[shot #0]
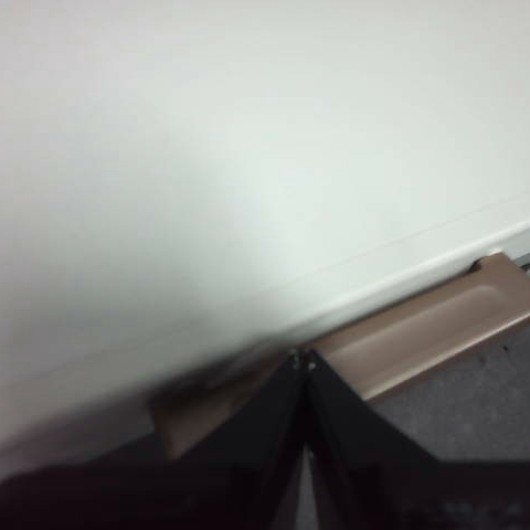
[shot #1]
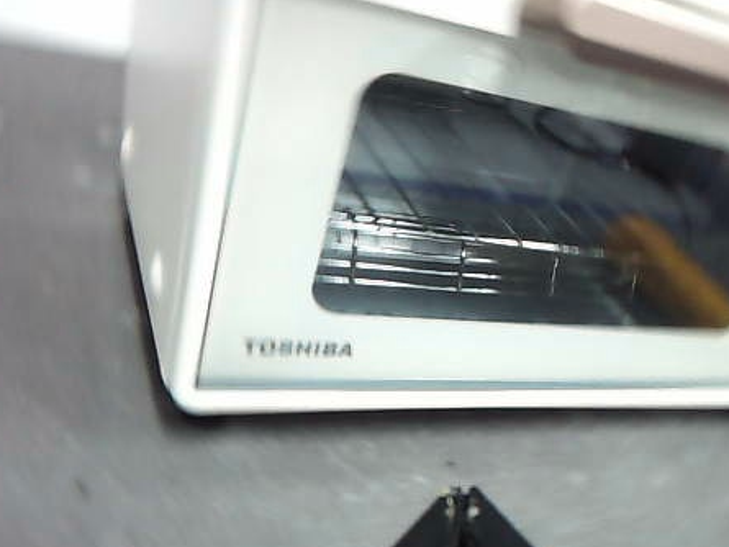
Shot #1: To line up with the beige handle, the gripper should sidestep right.
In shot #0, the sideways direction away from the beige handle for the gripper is left.
